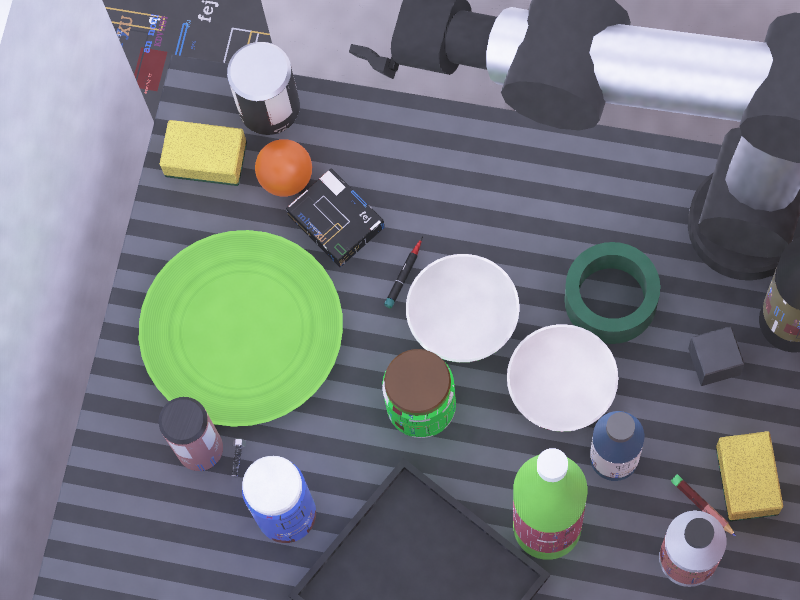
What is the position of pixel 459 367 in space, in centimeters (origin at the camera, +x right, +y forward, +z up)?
(6.8, 233.7, -7.7)

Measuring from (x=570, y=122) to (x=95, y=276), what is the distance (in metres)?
0.773

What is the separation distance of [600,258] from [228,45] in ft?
4.206

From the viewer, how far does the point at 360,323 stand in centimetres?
235.9

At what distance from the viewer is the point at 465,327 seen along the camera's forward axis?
2.347 metres

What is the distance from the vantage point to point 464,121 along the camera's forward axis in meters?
2.430

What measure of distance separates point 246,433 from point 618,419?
438mm

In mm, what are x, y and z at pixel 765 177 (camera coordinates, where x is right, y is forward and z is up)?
(379, 2120, 127)

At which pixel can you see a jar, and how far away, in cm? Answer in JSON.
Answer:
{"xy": [419, 393], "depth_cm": 222.1}

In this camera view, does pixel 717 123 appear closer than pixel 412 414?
No

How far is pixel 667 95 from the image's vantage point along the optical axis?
1999 mm

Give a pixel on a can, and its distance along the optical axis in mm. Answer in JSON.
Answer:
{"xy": [263, 88], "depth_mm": 2336}

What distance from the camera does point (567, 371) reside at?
2325 millimetres

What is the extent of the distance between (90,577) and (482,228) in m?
0.601

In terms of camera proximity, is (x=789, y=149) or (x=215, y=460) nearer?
(x=789, y=149)

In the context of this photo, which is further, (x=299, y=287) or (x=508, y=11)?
(x=299, y=287)

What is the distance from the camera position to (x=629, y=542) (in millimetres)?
2265

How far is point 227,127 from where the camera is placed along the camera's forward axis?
7.881ft

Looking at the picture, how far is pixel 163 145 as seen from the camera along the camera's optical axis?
240.0 centimetres
